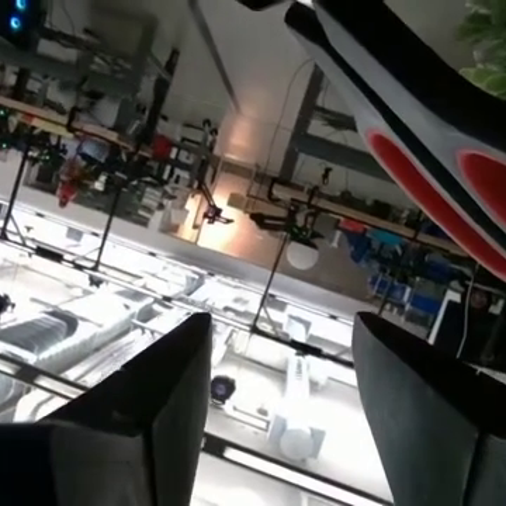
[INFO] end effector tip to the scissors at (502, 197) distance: 5.7cm
